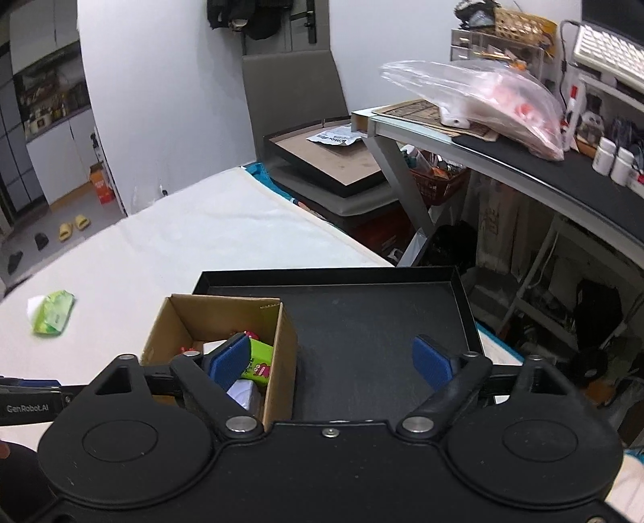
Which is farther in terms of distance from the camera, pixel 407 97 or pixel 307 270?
pixel 407 97

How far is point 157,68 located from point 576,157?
1.731 m

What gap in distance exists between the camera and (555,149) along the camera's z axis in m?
0.304

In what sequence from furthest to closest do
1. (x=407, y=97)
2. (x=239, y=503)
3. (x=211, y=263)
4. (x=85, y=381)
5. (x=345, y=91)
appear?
(x=345, y=91) > (x=407, y=97) > (x=211, y=263) > (x=85, y=381) > (x=239, y=503)

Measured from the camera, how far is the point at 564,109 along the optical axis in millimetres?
438

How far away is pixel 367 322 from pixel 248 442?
369 millimetres

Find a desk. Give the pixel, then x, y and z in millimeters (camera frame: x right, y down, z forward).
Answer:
(503,161), at (205, -124, 300)

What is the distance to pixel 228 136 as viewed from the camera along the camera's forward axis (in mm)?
1601

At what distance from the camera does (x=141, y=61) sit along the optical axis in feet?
3.375

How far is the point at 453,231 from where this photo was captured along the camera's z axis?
842 millimetres

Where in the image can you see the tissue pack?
(52, 314)

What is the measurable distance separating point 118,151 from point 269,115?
3.286 ft

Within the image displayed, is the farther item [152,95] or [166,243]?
[152,95]

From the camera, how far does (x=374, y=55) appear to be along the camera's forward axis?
823 millimetres

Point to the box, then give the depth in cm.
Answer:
[226,318], 34.8 cm

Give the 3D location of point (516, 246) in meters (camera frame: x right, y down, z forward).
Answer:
(0.437, -0.046, 0.611)

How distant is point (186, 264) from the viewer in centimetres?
52.4

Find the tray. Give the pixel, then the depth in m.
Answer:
(362,322), 0.412 m

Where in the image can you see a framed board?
(330, 161)

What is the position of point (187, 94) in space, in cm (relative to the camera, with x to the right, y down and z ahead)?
(-78.2, -92.9, 130.8)

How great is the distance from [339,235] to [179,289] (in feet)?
1.005

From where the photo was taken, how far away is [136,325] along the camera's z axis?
1.364ft
